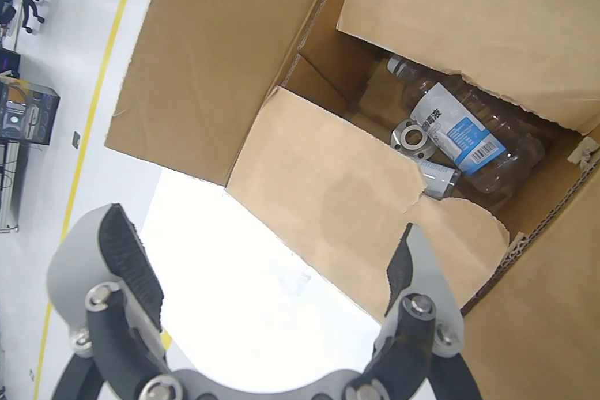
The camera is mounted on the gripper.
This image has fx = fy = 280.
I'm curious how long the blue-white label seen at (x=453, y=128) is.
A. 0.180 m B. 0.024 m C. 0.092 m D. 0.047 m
C. 0.092 m
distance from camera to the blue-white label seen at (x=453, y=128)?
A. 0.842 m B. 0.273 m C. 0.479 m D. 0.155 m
B. 0.273 m
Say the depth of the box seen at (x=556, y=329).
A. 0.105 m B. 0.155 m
B. 0.155 m
